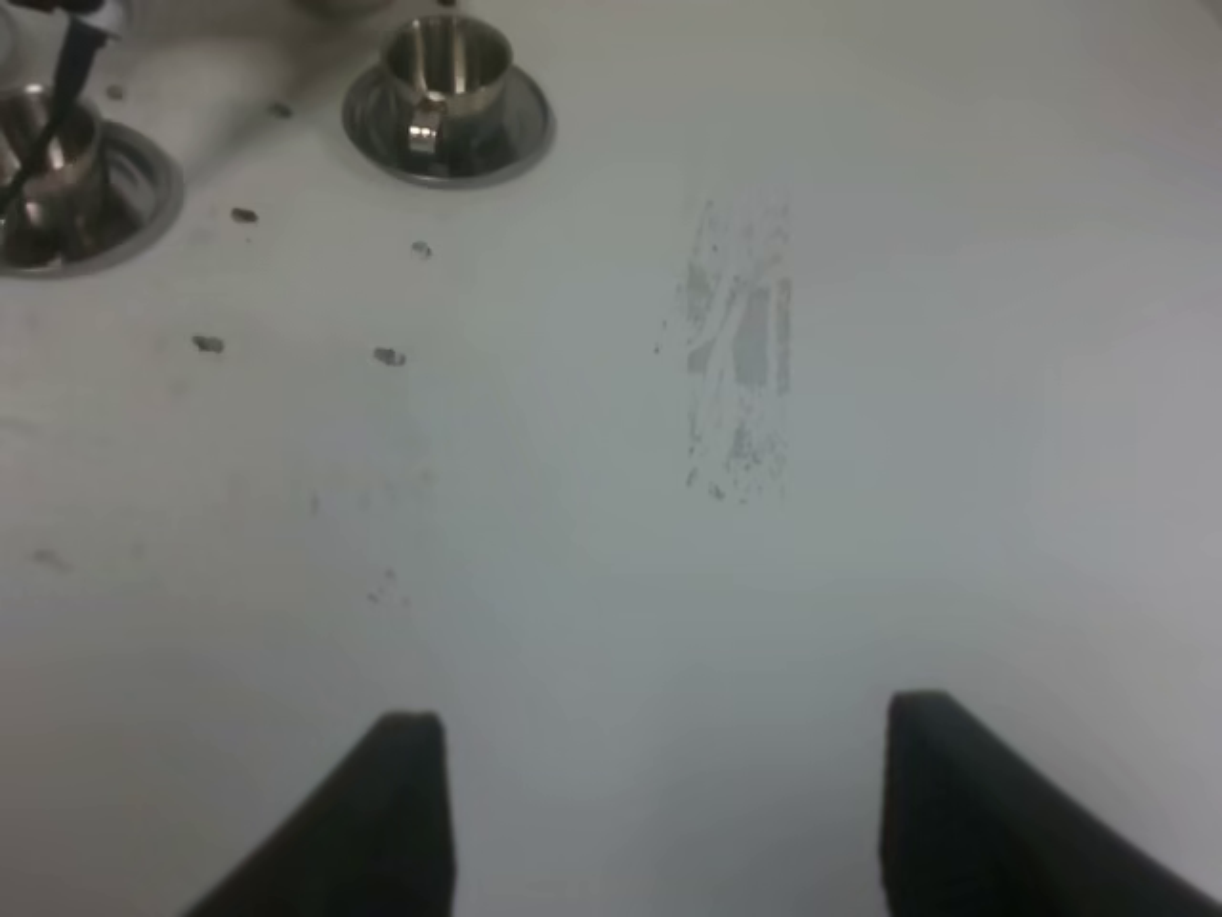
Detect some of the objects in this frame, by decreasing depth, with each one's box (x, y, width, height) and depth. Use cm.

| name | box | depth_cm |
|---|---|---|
| metal cup | [382, 13, 132, 146] | 56.5 |
| metal saucer | [344, 67, 212, 120] | 56.1 |
| metal saucer | [0, 122, 185, 157] | 51.8 |
| metal cup | [0, 86, 109, 160] | 49.0 |

